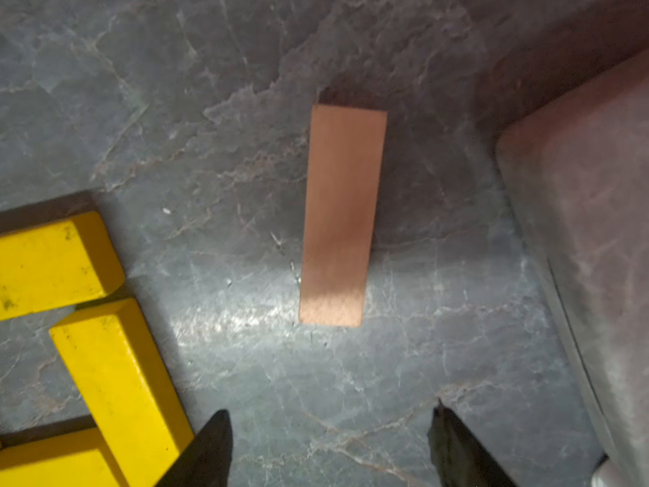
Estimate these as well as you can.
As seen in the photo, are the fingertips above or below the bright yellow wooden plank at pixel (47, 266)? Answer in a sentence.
In the photo, the fingertips are below the bright yellow wooden plank at pixel (47, 266).
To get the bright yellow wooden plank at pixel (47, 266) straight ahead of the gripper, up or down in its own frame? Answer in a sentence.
In the gripper's frame, pointing straight at the bright yellow wooden plank at pixel (47, 266) requires the gripper to move up.
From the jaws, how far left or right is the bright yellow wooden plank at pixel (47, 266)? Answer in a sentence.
In the left-right direction, the bright yellow wooden plank at pixel (47, 266) is displaced from the claw by 108 mm to the left.
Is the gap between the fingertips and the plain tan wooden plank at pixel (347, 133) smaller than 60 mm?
No.
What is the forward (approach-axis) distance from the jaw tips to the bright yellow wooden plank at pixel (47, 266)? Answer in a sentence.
Along the gripper's pointing direction, the bright yellow wooden plank at pixel (47, 266) lies ahead of the fingertips by 45 mm.
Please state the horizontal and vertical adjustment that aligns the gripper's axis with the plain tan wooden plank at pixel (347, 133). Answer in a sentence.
The sideways and vertical offset from the gripper's axis to the plain tan wooden plank at pixel (347, 133) is 5 mm to the right and 69 mm up.
